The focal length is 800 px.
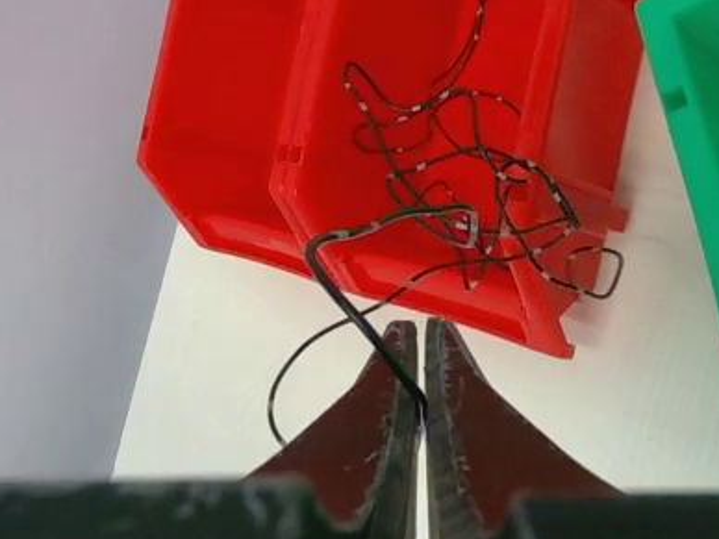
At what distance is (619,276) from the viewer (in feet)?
1.027

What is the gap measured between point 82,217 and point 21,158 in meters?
0.058

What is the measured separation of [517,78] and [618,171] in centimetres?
6.7

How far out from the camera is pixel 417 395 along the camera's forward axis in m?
0.105

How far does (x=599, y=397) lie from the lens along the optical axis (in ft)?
1.032

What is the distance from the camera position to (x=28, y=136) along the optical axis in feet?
1.692

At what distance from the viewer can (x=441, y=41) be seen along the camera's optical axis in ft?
1.210

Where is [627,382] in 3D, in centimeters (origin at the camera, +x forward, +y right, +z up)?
(30.7, 10.5, -4.4)

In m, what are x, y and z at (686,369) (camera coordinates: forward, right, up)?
(0.291, 0.123, -0.038)

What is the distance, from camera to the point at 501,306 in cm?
30.2

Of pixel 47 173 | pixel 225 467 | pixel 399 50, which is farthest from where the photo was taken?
pixel 47 173

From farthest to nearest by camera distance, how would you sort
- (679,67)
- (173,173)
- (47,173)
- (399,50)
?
(47,173)
(173,173)
(399,50)
(679,67)

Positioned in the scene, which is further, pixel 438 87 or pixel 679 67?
pixel 438 87

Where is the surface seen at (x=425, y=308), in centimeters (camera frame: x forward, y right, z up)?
(34.5, 2.9, -1.7)

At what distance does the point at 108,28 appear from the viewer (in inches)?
20.86

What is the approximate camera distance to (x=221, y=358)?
1.600 feet

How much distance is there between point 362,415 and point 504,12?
30.2cm

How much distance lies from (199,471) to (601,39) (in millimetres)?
344

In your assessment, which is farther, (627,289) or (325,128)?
(325,128)

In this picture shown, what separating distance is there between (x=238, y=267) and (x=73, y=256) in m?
0.142

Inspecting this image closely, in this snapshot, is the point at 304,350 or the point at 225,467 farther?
the point at 225,467

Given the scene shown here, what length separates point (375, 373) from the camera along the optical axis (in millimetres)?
117

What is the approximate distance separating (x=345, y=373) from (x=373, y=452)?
330mm
